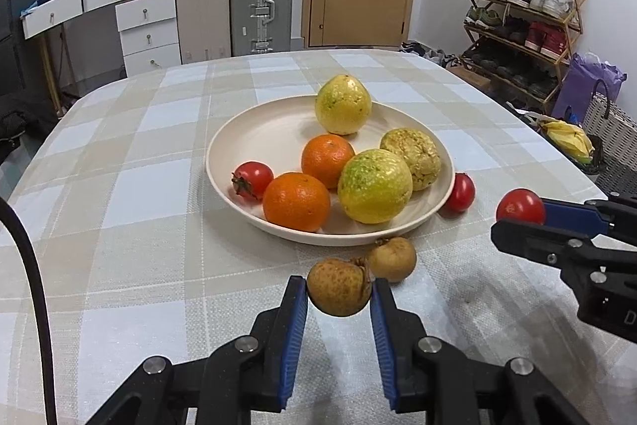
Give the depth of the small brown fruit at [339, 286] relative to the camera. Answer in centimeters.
Estimated at 11.7 centimeters.
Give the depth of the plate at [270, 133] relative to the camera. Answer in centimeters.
Estimated at 34.8 centimeters.
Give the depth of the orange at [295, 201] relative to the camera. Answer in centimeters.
Estimated at 22.5 centimeters.
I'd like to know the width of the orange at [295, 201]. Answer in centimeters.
Something like 5.1 centimeters.
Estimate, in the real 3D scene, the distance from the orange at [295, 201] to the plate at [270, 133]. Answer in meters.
approx 0.156 meters
